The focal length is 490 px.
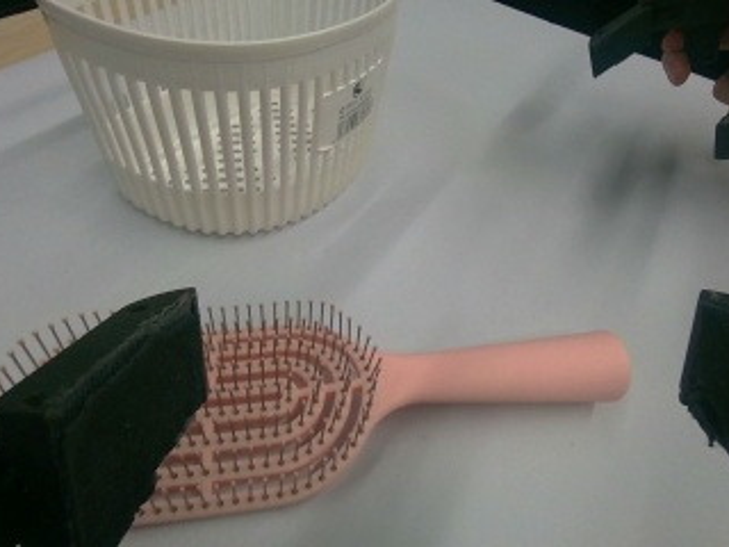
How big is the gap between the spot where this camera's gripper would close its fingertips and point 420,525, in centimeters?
10.2

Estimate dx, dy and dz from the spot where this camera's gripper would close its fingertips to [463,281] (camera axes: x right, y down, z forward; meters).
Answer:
(0.033, -0.002, 0.138)

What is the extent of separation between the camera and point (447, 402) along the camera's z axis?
0.190 m

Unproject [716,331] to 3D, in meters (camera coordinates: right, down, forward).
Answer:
(0.057, 0.009, 0.076)

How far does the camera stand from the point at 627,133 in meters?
0.364

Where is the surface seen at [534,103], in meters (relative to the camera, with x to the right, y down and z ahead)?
(0.133, -0.133, 0.377)

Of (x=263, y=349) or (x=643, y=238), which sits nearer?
(x=263, y=349)

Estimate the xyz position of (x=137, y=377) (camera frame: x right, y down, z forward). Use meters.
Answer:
(-0.031, 0.014, 0.070)

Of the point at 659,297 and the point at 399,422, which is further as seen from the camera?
the point at 659,297

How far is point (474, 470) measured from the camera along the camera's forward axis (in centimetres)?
18.6

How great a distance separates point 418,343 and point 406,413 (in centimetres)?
3.5

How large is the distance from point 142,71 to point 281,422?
135 millimetres

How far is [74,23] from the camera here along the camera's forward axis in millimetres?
177

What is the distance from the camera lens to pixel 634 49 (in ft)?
0.925

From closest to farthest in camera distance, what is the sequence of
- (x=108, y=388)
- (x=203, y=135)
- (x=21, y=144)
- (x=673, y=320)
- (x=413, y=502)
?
(x=108, y=388) → (x=413, y=502) → (x=203, y=135) → (x=673, y=320) → (x=21, y=144)

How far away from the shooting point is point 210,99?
19.0cm

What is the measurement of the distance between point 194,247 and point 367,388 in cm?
11.8

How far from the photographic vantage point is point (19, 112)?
297mm

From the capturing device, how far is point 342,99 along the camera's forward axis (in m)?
0.217

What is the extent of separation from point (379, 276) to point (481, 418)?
0.084 meters

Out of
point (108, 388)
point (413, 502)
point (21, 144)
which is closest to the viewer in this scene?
point (108, 388)

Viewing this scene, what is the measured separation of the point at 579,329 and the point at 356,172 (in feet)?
0.484

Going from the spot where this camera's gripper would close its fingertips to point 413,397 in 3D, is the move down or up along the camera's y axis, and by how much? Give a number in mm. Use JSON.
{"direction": "down", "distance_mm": 40}

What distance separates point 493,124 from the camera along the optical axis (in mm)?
351

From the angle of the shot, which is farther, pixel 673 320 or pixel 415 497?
pixel 673 320

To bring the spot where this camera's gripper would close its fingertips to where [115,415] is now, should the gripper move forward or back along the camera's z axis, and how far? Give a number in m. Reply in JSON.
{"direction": "back", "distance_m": 0.046}

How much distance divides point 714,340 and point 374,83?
196mm
